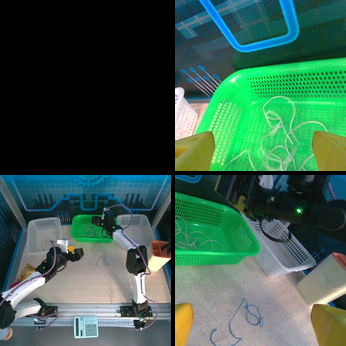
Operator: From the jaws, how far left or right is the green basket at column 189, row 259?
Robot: Something like 16.3 cm left.
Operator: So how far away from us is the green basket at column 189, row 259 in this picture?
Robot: It's about 35.9 cm away.
